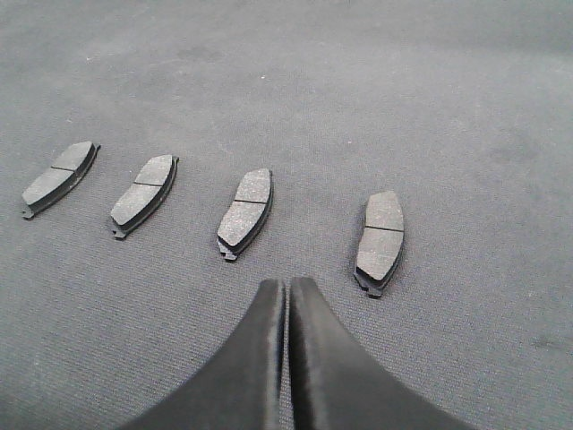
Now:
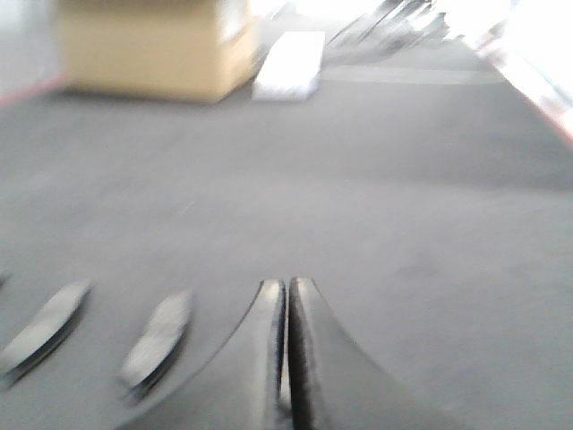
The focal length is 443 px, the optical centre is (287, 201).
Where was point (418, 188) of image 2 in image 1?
[522, 56]
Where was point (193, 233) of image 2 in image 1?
[272, 105]
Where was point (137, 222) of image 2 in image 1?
[215, 92]
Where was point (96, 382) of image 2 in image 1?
[192, 244]
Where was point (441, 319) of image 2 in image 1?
[535, 204]
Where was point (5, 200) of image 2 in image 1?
[87, 65]
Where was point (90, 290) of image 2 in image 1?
[178, 159]
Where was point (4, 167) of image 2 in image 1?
[81, 31]
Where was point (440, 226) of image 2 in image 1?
[544, 102]
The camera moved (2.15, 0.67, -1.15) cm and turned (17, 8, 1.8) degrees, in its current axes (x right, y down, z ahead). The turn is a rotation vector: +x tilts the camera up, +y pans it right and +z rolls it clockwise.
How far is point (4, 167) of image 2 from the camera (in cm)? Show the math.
In image 1: (81, 31)
Lens distortion: small
With the camera's turn undone = (81, 31) rotated by (-17, -8, -1.8) degrees = (13, 170)
Disparity in x = 13 − 4 = 9 px, too small to triangulate
Depth by eye ≈ 75.4 cm
